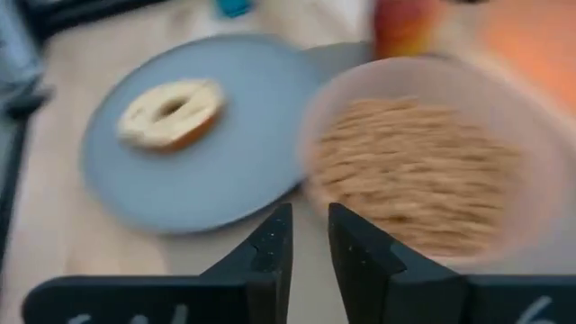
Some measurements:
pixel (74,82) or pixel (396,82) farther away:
Pixel (74,82)
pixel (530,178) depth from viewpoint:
18.9 centimetres
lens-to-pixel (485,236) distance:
17.5 centimetres
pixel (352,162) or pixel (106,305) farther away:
Pixel (352,162)
